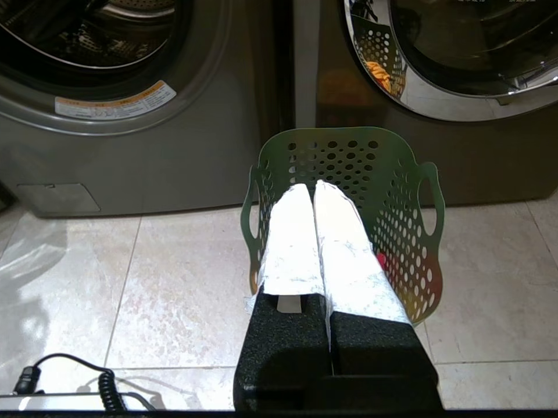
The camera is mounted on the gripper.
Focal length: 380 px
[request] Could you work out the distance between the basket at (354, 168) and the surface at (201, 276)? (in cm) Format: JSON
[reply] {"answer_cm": 43.9}
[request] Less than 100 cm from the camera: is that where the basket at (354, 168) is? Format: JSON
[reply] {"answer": true}
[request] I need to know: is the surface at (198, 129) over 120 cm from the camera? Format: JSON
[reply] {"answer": false}
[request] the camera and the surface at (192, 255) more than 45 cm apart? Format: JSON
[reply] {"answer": true}
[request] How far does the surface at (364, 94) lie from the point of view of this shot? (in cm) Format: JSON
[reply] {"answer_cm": 72.1}
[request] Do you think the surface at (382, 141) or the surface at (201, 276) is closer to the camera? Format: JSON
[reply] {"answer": "surface at (382, 141)"}
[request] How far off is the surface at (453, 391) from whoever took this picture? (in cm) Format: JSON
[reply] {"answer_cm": 72.9}
